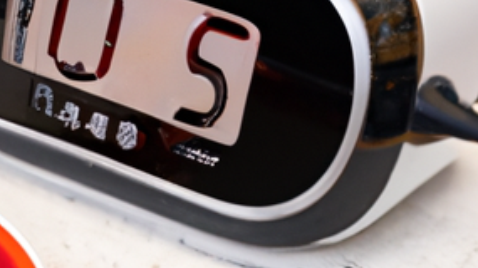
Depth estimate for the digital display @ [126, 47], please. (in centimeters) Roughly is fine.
~51 centimeters

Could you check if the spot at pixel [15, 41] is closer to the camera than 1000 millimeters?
Yes

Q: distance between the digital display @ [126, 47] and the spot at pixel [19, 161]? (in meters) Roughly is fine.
~0.07 meters

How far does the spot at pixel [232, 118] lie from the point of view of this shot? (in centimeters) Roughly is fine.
~50 centimeters

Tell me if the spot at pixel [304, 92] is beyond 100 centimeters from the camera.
No

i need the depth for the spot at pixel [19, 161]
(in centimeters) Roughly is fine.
~55 centimeters

